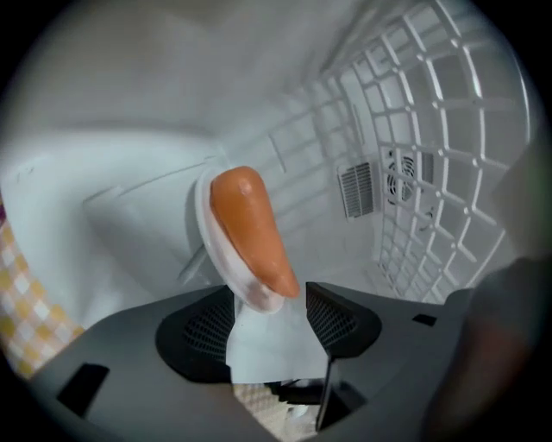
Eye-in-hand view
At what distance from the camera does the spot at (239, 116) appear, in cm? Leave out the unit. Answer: 12.1
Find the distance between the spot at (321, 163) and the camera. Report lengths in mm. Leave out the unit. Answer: 150
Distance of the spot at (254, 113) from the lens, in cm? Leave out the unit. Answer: 12.0
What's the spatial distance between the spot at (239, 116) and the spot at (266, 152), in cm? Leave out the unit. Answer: 5.2
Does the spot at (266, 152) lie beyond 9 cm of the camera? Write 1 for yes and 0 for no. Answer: 1
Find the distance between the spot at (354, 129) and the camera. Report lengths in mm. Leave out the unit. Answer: 124
